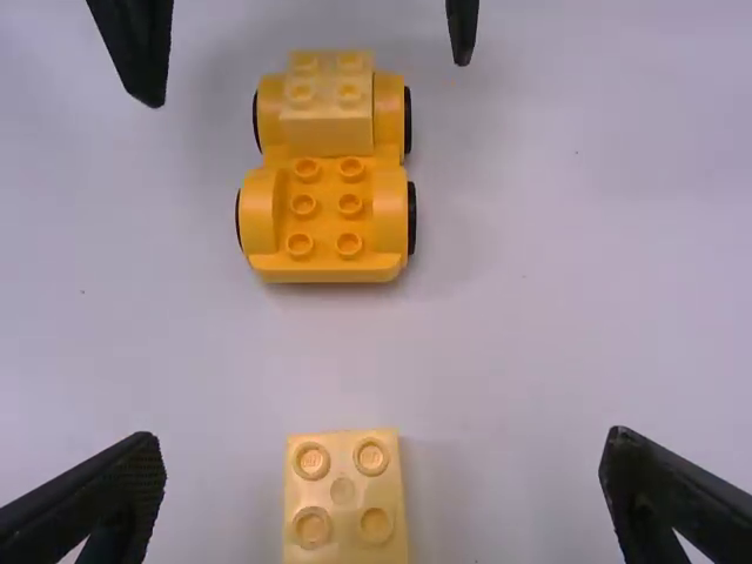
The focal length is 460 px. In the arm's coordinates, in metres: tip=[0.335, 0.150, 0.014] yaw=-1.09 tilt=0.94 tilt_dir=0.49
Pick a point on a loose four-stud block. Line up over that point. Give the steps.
Loose four-stud block: at (344, 501)
Going straight down, the gripper lands at: (382, 473)
Error right in the image: about -0.010 m
Error up in the image: about -0.006 m
Image right, in the arm's axes = (cos(yaw), sin(yaw)) = (cos(-1.09), sin(-1.09)) = (0.462, -0.887)
Image up, in the arm's axes = (-sin(yaw), cos(yaw)) = (0.887, 0.462)
Move = error right * image right + error up * image up = -0.010 * (0.462, -0.887) + (-0.006) * (0.887, 0.462) = (-0.010, 0.006) m
New position = tip + move = (0.335, 0.150) + (-0.010, 0.006) = (0.325, 0.156) m
Length of the move = sqrt((-0.010)^2 + 0.006^2) = 0.012 m
Lined up before moving (within 0.02 m)? 0.012 < 0.02, so yes
